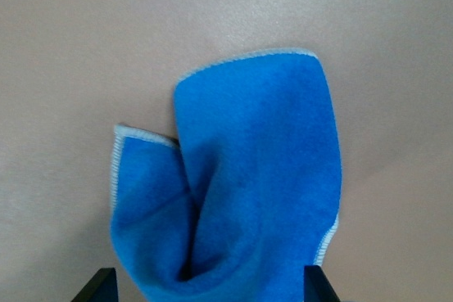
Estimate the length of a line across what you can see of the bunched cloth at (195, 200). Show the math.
Physical span ~ 14.5 cm
Edge pixels: (112, 200), (340, 200)
Span in pixels = 340 - 112 = 228 px
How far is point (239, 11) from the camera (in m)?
0.19
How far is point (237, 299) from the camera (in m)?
0.17
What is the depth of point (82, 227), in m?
0.21
